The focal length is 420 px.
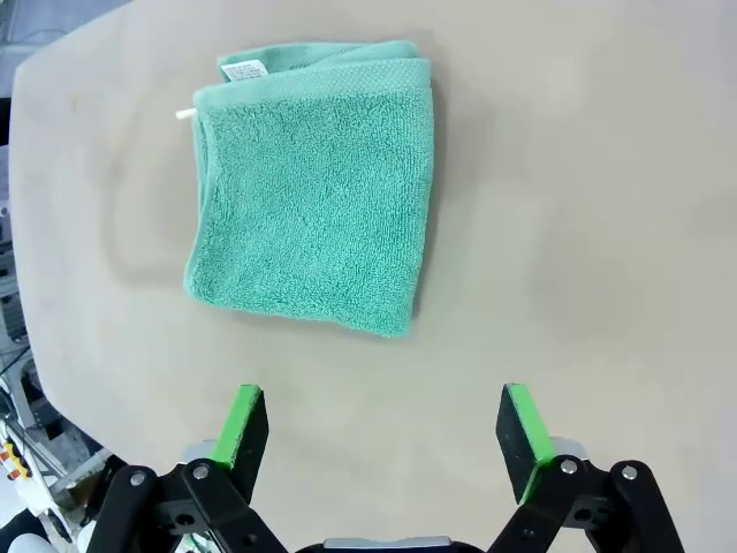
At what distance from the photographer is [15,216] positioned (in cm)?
49.4

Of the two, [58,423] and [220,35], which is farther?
[58,423]

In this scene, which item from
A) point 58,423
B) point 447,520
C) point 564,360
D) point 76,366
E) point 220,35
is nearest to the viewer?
point 564,360

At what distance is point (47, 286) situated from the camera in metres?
0.48

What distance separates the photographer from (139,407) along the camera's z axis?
451mm

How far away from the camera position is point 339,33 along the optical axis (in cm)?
24.8

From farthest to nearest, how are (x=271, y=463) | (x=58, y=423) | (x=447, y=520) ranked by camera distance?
(x=58, y=423) → (x=271, y=463) → (x=447, y=520)

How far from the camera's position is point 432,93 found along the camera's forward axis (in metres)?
0.24

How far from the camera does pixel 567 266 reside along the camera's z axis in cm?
23.5

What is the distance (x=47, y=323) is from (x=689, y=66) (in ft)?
2.62

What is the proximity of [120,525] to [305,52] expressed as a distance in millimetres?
278

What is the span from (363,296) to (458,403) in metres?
0.10

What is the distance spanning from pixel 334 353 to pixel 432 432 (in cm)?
9.6

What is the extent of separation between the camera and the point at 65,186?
40.8 cm

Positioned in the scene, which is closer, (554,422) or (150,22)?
(554,422)

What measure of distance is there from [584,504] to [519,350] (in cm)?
18.1

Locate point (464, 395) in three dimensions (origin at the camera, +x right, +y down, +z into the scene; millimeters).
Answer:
(66, 77, 283)

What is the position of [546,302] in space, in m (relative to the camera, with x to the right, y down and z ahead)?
(0.110, 0.010, 0.245)

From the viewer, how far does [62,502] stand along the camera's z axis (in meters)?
1.53

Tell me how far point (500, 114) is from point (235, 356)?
0.29m

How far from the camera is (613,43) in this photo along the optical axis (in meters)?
0.19

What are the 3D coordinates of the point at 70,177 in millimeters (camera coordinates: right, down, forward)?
(-362, -130, 399)
